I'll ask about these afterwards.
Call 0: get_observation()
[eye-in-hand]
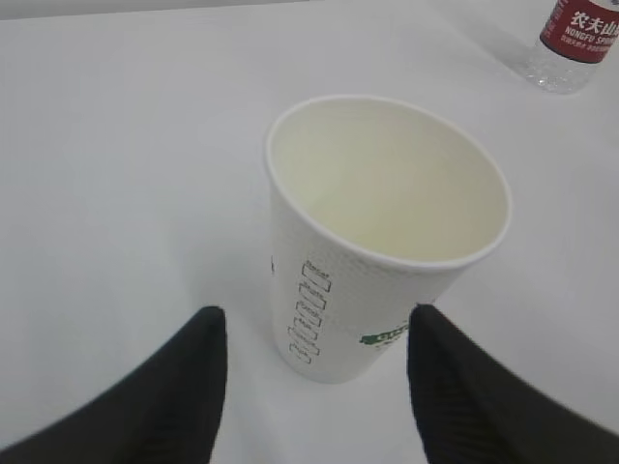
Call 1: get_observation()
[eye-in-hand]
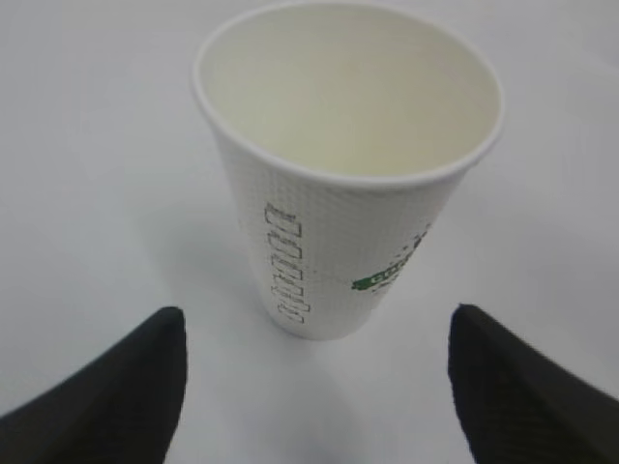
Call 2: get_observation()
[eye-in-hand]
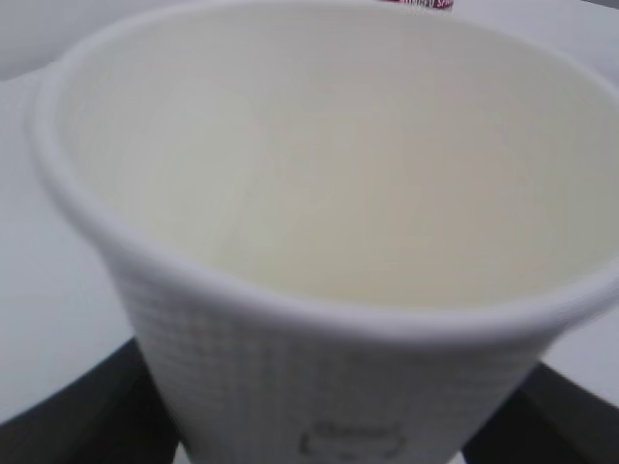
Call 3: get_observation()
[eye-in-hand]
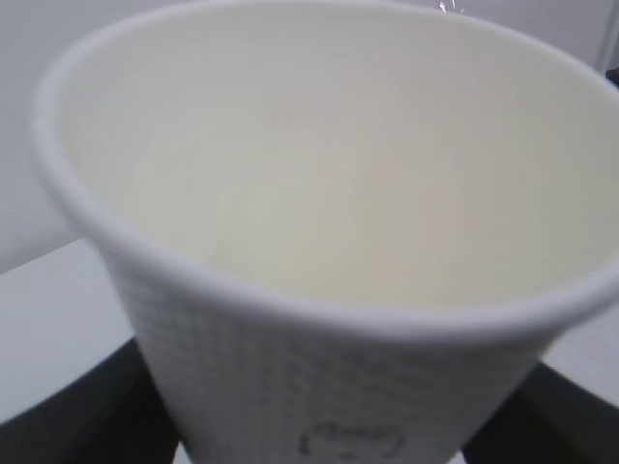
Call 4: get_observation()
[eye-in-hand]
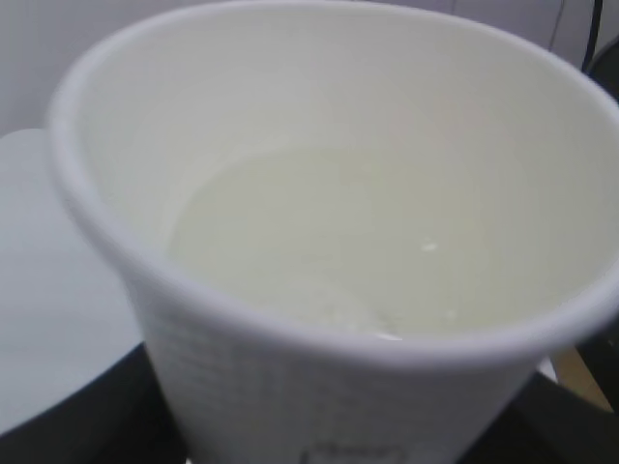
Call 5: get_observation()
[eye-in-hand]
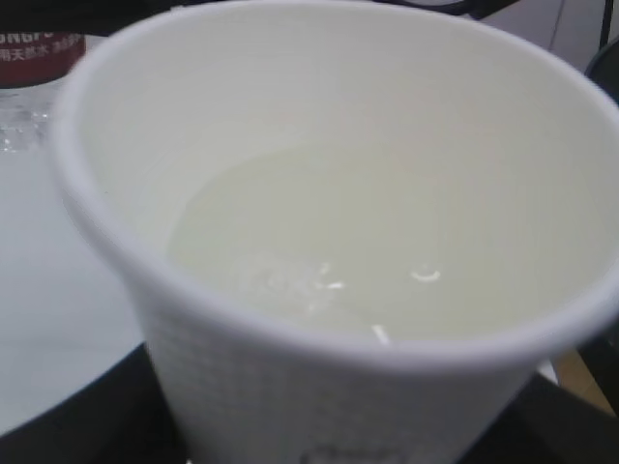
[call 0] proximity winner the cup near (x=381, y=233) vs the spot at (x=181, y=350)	spot at (x=181, y=350)
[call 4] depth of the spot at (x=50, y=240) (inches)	16.7
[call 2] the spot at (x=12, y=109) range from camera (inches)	13.2
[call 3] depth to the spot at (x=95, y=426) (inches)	2.7
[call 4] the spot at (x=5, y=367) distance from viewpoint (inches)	12.9
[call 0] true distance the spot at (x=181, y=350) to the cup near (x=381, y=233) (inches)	6.0
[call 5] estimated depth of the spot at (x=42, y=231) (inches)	17.1
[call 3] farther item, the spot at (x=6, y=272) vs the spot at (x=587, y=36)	spot at (x=587, y=36)
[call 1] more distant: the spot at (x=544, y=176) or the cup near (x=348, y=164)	spot at (x=544, y=176)
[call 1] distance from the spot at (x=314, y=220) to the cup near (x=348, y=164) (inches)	3.2
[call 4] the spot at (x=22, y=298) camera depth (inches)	14.7
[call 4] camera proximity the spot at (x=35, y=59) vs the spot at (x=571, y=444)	spot at (x=571, y=444)
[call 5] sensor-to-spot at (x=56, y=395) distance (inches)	12.2
